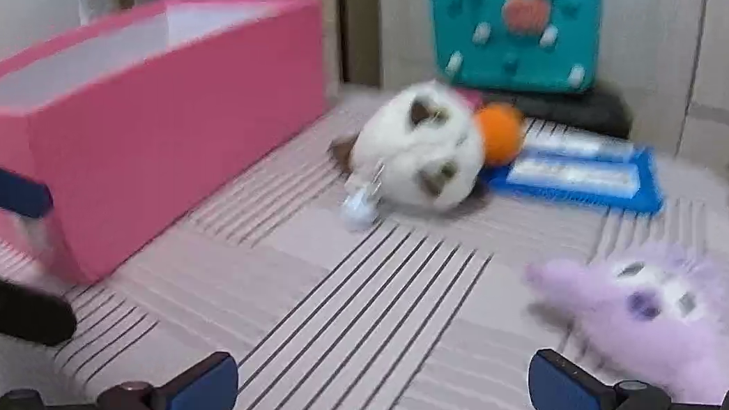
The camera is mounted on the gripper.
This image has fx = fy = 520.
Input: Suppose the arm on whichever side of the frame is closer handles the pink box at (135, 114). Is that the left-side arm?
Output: yes
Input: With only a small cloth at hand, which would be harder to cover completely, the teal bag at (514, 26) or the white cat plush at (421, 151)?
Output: the teal bag
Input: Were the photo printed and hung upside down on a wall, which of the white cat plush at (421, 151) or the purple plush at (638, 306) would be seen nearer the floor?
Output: the white cat plush
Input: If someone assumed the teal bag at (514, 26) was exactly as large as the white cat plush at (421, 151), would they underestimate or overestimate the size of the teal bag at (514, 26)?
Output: underestimate
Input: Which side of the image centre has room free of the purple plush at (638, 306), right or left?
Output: left
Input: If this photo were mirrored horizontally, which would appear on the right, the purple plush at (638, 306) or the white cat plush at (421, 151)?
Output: the white cat plush
